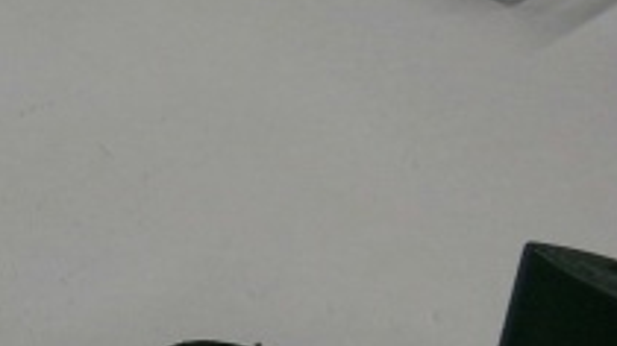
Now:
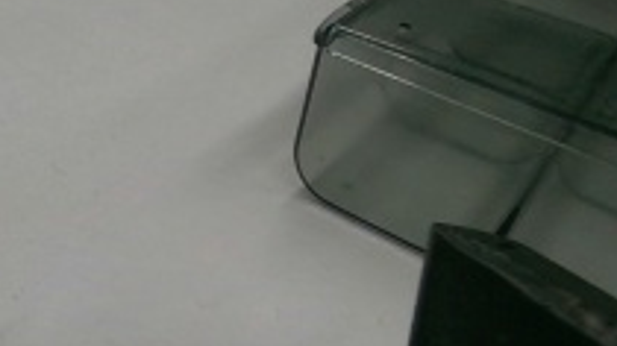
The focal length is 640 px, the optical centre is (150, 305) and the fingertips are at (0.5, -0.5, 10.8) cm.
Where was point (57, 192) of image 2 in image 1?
[104, 175]
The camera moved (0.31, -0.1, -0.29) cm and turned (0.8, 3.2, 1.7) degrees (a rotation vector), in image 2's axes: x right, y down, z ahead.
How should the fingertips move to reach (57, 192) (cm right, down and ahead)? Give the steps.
In image 1: (104, 175)
Lens distortion: small
Corrected for the turn = (104, 175) rotated by (-0.8, -3.2, -1.7) degrees = (64, 186)
Disparity in x = 64 − 57 = 7 px, too small to triangulate
Estimated depth ≈ 18.6 cm
Right of the camera = (x − centre x) × depth / focal length = (57 − 150) × 18.6 / 640 = -2.7 cm
Down from the camera = (y − centre y) × depth / focal length = (192 − 305) × 18.6 / 640 = -3.3 cm
Offset = (right, down, depth) − fingertips = (-2.7, -3.3, 18.6) − (0.5, -0.5, 10.8) = (-3.2, -2.8, 7.8) cm
Between the fingers? no
